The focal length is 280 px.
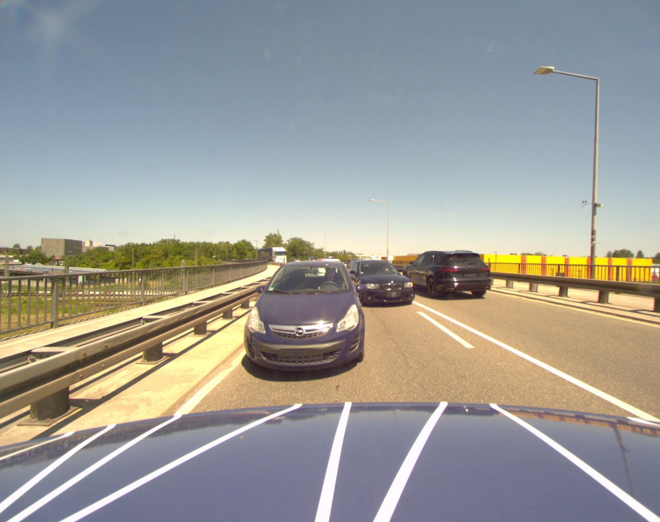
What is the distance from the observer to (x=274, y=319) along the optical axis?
377cm

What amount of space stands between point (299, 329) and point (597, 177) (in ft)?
44.7

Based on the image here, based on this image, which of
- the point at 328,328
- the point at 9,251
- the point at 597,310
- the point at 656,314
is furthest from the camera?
the point at 9,251

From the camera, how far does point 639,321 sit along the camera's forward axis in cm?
597

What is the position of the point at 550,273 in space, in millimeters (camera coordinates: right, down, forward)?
(10304, 585, 12490)

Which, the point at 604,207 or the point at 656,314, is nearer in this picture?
the point at 656,314

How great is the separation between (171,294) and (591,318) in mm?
11819

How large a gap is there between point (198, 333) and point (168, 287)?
535 centimetres

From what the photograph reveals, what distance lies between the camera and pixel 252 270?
20.2m

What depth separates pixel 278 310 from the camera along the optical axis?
161 inches

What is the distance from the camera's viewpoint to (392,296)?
8233 mm

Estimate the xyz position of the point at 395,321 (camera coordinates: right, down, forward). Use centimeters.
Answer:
(171, 153, 713)

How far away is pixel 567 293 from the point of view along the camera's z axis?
8.54 meters

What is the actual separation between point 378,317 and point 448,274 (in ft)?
9.56

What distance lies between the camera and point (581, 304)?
8049 mm

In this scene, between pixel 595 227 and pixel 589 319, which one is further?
pixel 595 227

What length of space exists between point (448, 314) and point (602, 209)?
8.49 m

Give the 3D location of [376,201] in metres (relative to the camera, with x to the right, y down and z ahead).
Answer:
(6.12, -7.65, 35.97)

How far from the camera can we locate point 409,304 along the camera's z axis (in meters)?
8.43

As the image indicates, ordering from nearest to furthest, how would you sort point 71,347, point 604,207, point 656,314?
point 71,347 < point 656,314 < point 604,207

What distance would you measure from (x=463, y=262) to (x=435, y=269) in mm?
1060

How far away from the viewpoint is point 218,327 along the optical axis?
21.1 feet

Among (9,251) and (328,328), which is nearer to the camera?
(328,328)
